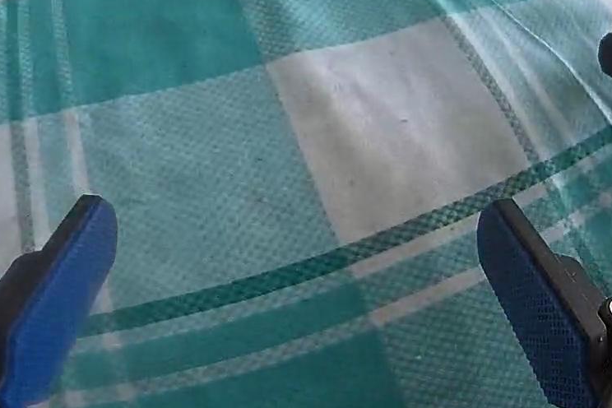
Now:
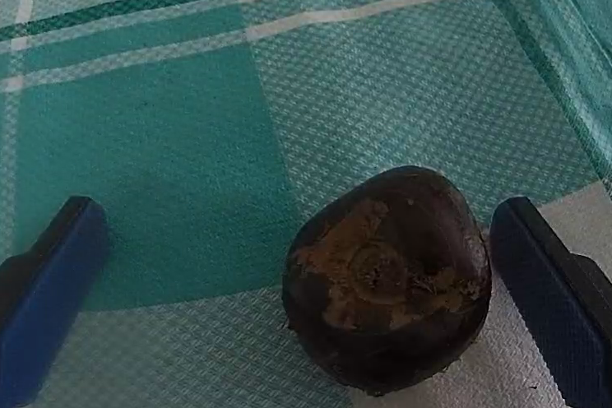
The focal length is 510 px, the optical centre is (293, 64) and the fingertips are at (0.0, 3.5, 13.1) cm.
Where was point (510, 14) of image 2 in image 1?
out of view
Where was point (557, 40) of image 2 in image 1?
out of view
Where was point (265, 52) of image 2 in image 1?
out of view
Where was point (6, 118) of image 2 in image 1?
[53, 2]
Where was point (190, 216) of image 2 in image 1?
[187, 39]
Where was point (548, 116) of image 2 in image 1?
out of view
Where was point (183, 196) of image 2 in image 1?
[182, 29]
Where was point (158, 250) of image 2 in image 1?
[169, 58]
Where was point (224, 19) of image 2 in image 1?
out of view
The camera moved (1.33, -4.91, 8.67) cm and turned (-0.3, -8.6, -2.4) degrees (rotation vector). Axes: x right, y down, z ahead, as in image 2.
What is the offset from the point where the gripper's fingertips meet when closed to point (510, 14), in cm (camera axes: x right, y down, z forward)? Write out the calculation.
In image 1: out of view, so can't triangulate
Depth by eye ≈ 15.2 cm
Right of the camera ≈ 6.9 cm
Down from the camera ≈ -1.6 cm
Offset = (right, down, depth) − fingertips = (6.9, -1.6, 15.2) − (0.0, 3.5, 13.1) = (6.9, -5.1, 2.1) cm
Is that point where the fingertips would close? no
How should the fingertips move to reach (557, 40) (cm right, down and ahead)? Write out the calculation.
In image 1: out of view, so can't triangulate
Depth by eye ≈ 14.5 cm
Right of the camera ≈ 8.3 cm
Down from the camera ≈ -0.7 cm
Offset = (right, down, depth) − fingertips = (8.3, -0.7, 14.5) − (0.0, 3.5, 13.1) = (8.3, -4.2, 1.4) cm
Is that point where the fingertips would close? no
